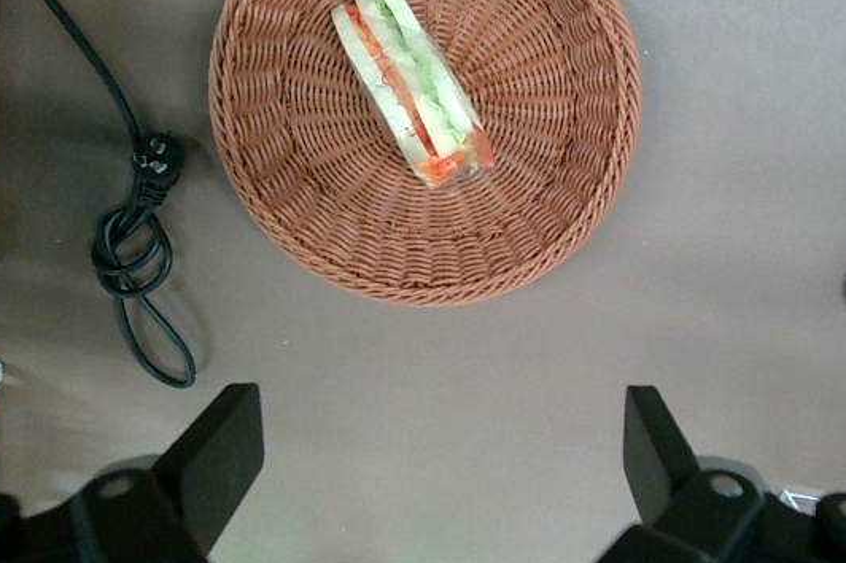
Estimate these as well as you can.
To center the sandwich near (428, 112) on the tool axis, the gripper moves 2.5 cm to the left and 6.7 cm up.
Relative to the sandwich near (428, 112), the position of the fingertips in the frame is lower.
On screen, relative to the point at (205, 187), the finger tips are lower.
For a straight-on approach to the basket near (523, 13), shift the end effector 3.5 cm to the right and 13.4 cm up.
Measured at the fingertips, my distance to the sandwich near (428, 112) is 22.2 cm.
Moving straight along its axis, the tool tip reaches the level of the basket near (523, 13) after 30.2 cm.
